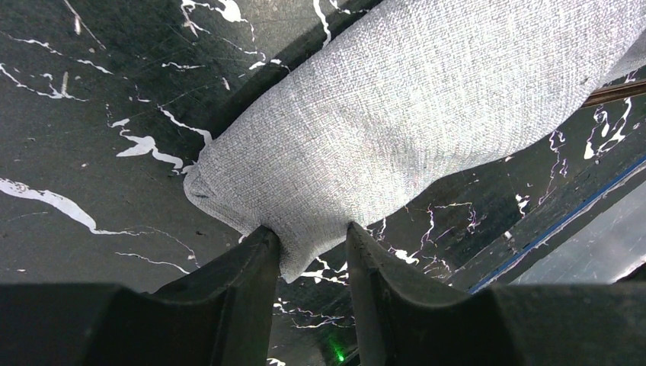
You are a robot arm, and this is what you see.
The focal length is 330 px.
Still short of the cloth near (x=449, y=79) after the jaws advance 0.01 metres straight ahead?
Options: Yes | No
Yes
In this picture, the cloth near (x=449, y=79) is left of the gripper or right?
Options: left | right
right
